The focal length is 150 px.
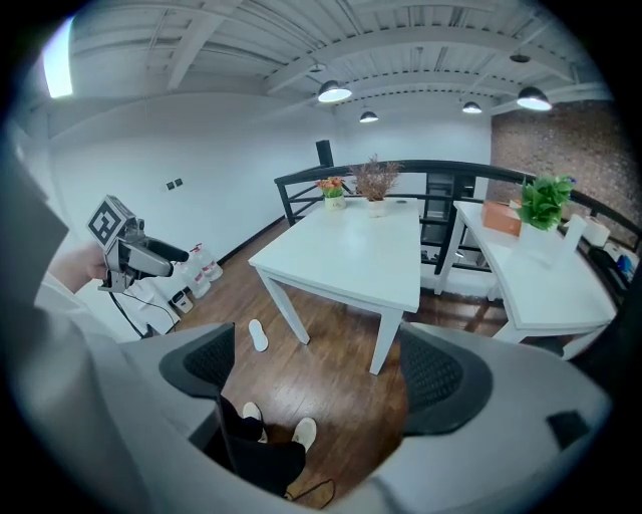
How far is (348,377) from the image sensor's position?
0.778 metres

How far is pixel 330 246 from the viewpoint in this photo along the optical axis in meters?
0.565

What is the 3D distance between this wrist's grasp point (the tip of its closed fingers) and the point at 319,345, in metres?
1.080

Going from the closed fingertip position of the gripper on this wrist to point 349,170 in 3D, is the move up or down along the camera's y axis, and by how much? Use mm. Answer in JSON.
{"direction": "up", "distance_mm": 664}

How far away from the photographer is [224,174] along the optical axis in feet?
6.774

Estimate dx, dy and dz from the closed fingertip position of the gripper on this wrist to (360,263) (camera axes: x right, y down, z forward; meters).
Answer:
(0.134, -0.026, 0.346)

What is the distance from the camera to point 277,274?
0.531 metres

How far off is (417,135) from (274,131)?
170.37 inches

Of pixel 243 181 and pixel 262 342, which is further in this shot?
pixel 243 181

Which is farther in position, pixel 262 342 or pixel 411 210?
pixel 262 342

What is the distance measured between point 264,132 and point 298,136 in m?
1.167

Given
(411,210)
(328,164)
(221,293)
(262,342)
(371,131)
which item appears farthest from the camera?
(371,131)

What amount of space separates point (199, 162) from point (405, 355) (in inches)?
109.92

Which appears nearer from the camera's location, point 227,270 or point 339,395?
point 339,395

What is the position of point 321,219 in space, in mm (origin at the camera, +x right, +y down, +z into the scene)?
(13, -193, 813)

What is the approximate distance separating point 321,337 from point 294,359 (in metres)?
0.253

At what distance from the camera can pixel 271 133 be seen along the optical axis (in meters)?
2.621

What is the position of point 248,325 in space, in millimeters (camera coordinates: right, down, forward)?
(-648, 651, 1243)

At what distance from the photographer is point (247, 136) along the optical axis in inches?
86.87

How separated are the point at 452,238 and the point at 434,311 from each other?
578 mm

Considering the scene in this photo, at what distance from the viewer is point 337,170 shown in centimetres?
104.3

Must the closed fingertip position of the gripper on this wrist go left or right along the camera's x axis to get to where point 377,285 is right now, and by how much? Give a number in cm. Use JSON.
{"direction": "right", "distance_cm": 15.5}

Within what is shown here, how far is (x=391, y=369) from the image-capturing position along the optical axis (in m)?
0.752

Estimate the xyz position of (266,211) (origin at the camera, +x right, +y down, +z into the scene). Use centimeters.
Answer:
(-109.3, -90.0, 298.9)

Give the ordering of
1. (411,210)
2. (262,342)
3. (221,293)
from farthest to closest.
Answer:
1. (221,293)
2. (262,342)
3. (411,210)

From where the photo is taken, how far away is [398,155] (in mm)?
4188

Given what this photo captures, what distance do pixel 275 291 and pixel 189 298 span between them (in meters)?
1.985
